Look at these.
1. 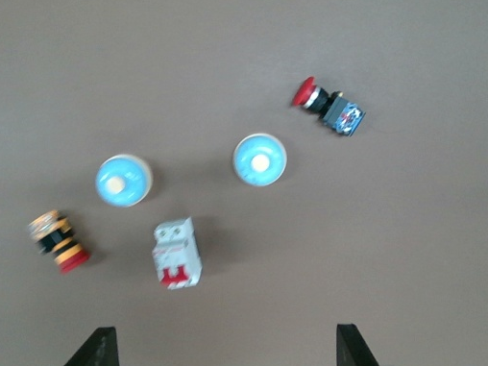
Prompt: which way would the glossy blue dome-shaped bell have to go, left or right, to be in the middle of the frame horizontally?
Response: right

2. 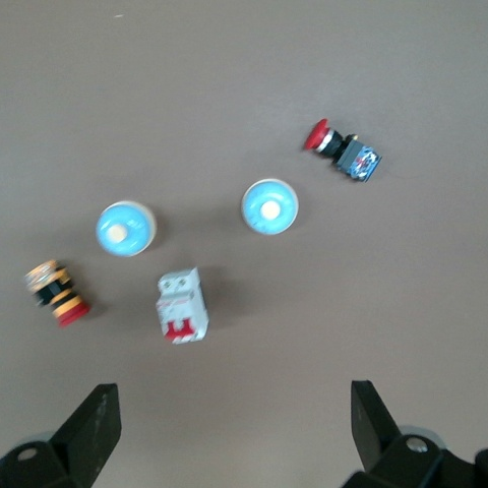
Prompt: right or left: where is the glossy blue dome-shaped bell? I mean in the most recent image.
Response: left

